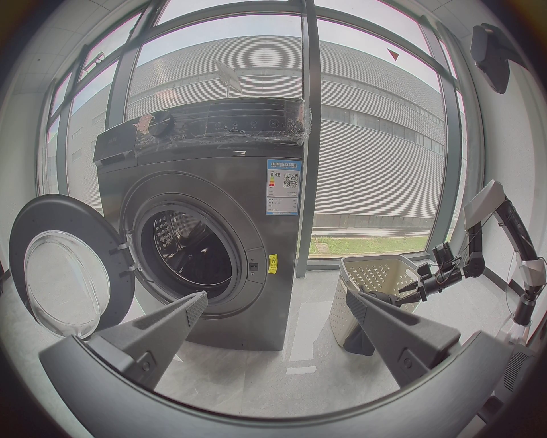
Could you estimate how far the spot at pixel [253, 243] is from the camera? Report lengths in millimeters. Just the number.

329

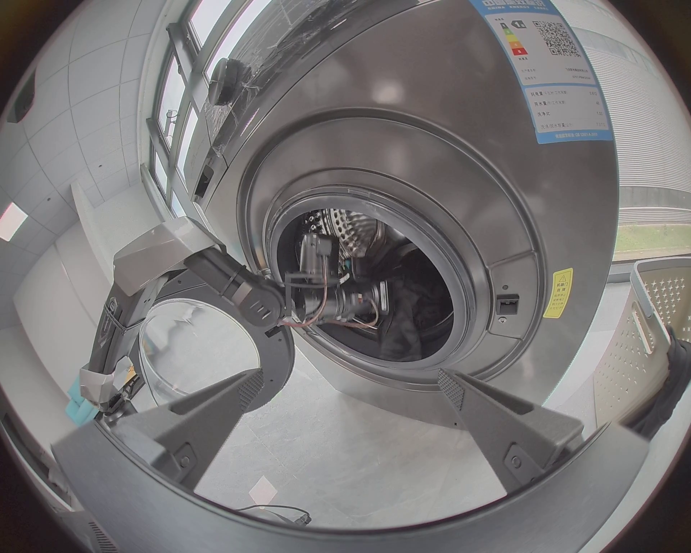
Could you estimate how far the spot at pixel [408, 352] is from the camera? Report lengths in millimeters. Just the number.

311

